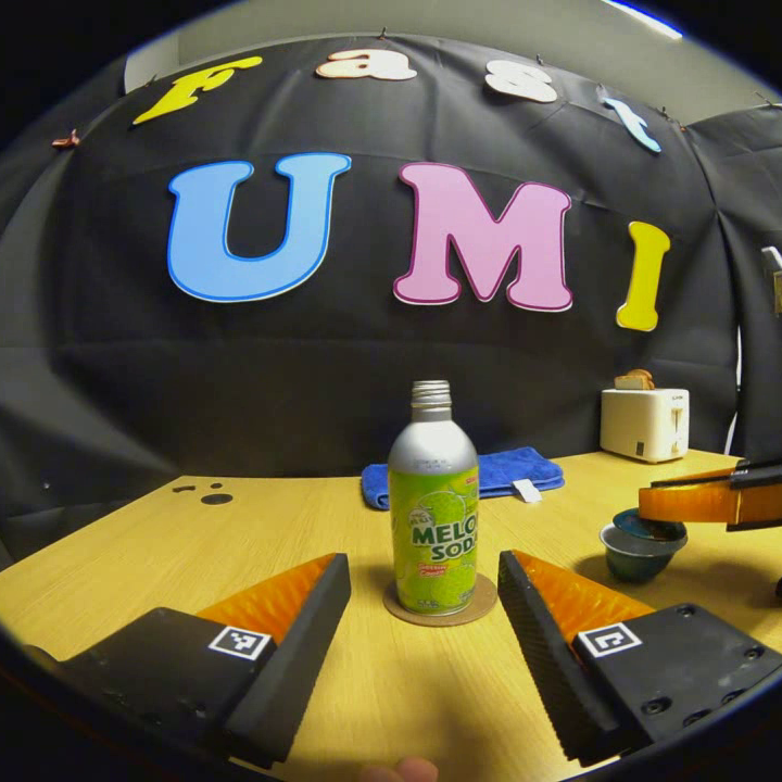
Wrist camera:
Question: width of the bottle? Roughly is fine. Spell it out.
Answer: six centimetres

